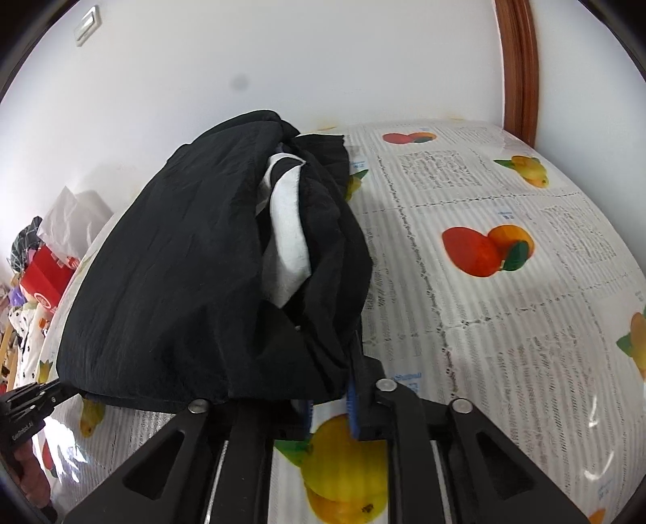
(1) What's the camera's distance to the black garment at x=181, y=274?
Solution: 119 mm.
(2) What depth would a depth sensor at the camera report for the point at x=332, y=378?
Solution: 91 mm.
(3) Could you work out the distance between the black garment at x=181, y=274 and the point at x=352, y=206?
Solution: 156 mm.
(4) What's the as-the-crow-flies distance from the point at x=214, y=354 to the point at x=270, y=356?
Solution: 27 mm.
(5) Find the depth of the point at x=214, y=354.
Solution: 90 mm.
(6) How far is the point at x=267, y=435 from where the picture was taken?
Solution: 62 mm.
